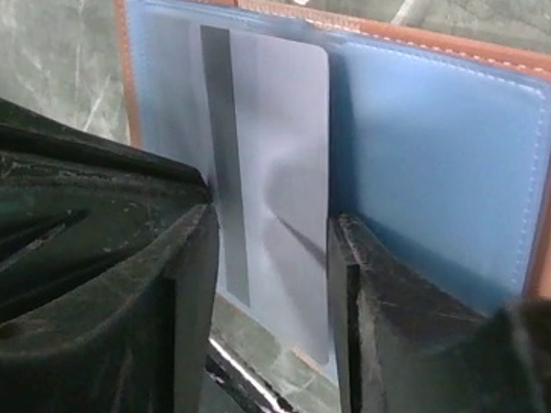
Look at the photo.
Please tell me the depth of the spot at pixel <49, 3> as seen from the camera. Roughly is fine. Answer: 10 inches
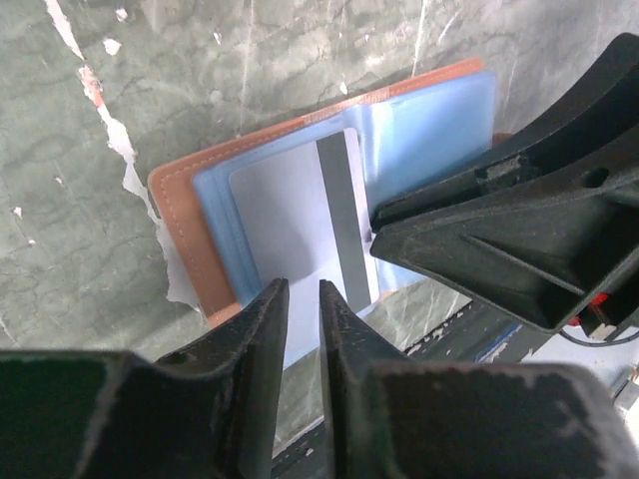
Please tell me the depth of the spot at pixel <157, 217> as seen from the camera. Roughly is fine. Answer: 5 inches
